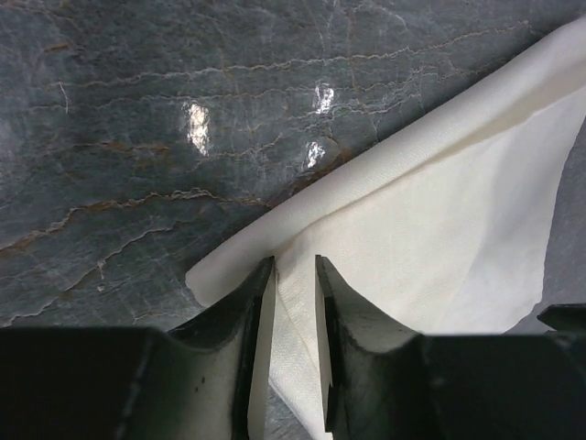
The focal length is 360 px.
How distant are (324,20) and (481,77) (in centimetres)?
9.9

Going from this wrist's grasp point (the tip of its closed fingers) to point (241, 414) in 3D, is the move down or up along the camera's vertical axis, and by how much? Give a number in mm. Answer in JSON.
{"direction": "down", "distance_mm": 17}

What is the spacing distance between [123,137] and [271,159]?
5.2 centimetres

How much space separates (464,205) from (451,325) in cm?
10.9

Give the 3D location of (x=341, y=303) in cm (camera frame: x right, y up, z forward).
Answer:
(1.1, -2.2, 9.6)

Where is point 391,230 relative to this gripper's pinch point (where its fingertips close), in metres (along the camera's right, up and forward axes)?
(0.049, 0.014, 0.034)

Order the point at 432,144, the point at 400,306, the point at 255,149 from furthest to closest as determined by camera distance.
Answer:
the point at 400,306 > the point at 432,144 > the point at 255,149

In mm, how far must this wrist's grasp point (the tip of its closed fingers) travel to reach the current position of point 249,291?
45

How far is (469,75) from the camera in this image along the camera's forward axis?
0.570 ft

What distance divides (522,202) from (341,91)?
174 millimetres

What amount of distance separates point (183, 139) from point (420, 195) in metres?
0.119

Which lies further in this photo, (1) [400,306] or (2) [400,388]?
(1) [400,306]

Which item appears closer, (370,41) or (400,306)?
(370,41)

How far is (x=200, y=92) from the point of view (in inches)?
4.46

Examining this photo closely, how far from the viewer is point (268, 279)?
0.123 m

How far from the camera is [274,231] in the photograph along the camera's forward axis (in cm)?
14.4

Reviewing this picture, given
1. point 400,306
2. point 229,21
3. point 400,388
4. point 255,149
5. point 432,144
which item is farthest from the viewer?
point 400,306

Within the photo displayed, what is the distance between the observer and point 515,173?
22.0cm

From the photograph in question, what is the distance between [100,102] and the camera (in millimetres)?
101

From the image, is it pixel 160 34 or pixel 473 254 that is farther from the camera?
pixel 473 254

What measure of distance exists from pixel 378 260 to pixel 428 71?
3.69 inches

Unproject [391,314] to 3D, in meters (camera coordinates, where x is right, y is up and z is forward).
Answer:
(0.056, -0.056, 0.215)

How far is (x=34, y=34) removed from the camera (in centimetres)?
8.8

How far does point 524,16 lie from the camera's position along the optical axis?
0.177 metres

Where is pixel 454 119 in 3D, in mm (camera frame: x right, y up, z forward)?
(72, 47, 164)

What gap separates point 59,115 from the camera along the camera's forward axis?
9.7cm

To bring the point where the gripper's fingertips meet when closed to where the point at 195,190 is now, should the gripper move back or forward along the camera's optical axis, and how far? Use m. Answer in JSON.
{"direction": "back", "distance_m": 0.023}
